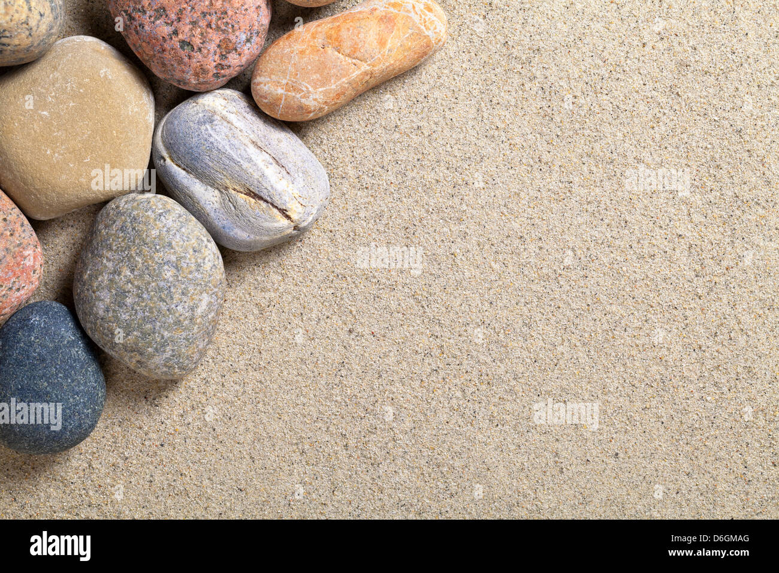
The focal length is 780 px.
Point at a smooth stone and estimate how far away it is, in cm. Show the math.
Position in the image: (150, 285)
Opposite edges: (132, 193), (166, 377)
Span in the image = sqrt((166 - 132)^2 + (377 - 193)^2) = 187 px
True span ≈ 5.4 cm
Depth = focal length * true span / span in the image = 780 * 5.4 / 187 = 22.5 cm
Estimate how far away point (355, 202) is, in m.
0.249
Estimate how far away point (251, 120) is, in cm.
23.4
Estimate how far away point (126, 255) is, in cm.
22.4
